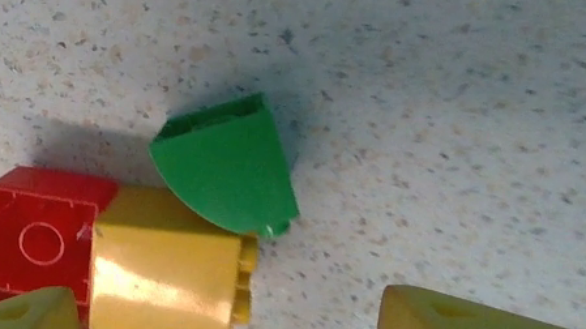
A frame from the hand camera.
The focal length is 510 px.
> With y measured upward from the image's bottom edge, is the y of the green curved brick at pixel (225, 163) greater than the y of the yellow brick at pixel (165, 281)?
yes
> Is less or more of the yellow brick at pixel (165, 281) found on the photo's left half than on its right half?
more
